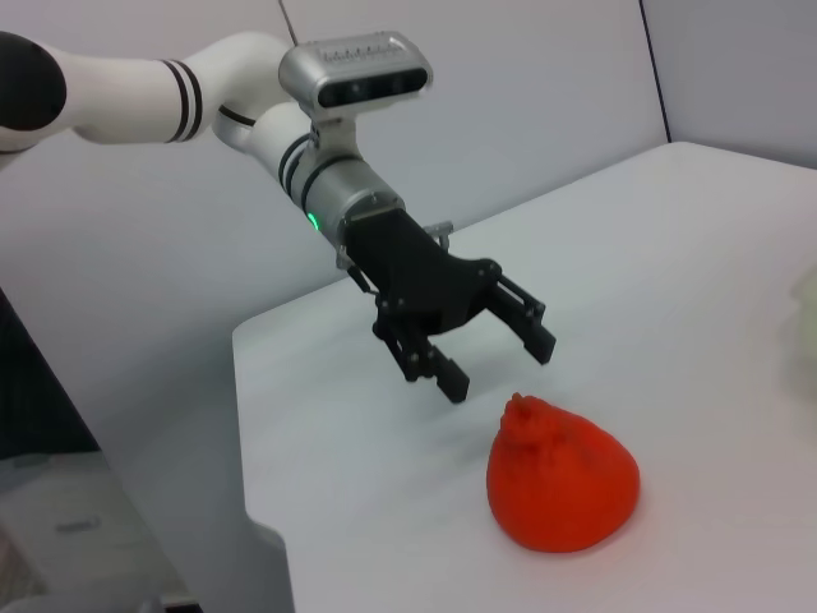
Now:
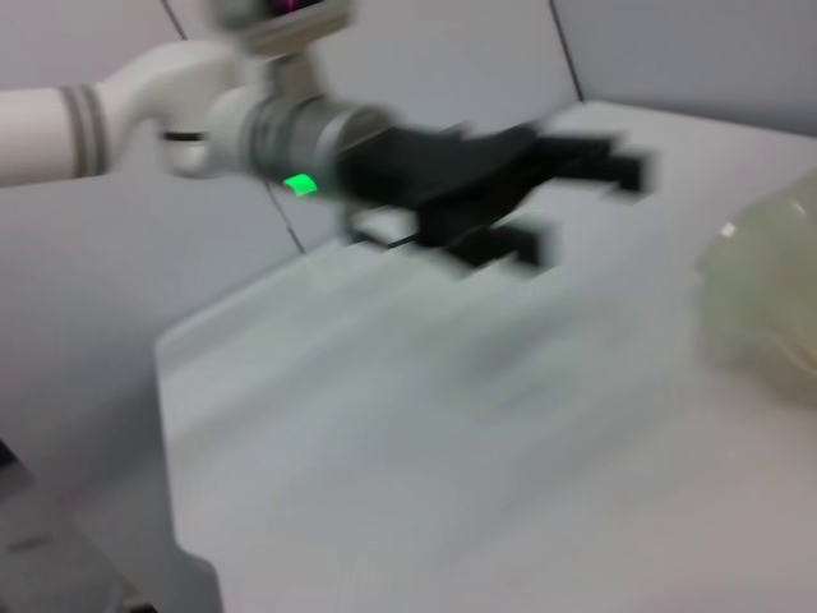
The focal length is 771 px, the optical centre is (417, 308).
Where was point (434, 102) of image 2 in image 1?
[523, 129]
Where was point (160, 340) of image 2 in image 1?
[235, 329]
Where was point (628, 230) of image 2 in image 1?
[713, 261]
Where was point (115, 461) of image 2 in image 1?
[180, 445]
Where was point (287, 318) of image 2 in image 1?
[362, 319]
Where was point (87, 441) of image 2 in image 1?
[156, 421]
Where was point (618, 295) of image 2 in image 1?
[700, 320]
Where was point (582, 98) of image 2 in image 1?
[670, 138]
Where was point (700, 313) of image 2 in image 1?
[784, 342]
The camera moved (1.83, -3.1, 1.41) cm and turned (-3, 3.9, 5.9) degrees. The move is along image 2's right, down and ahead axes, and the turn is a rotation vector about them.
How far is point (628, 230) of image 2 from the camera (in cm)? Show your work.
Match in image 1: (713, 261)
Lens distortion: small
Corrected for the turn = (713, 261) rotated by (3, -3.9, -5.9) degrees = (647, 195)
Disparity in y = 195 - 230 = -35 px
Pixels from centre = 195 - 308 = -113 px
Depth = (focal length * move down - pixels from centre * move ahead) / disparity = (771 * (-3.1) - (-113) * 1.41) / (-35) = (-2390.1 - (-159.33)) / (-35) = -2230.77 / (-35) = 63.7 cm
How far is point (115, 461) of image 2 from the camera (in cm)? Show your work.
Match in image 1: (180, 445)
Lens distortion: small
Corrected for the turn = (180, 445) rotated by (3, -3.9, -5.9) degrees = (137, 433)
Disparity in y = 433 - 461 = -28 px
Pixels from centre = 433 - 308 = 125 px
Depth = (focal length * move down - pixels from centre * move ahead) / disparity = (771 * (-3.1) - 125 * 1.41) / (-28) = (-2390.1 - 176.25) / (-28) = -2566.35 / (-28) = 91.7 cm
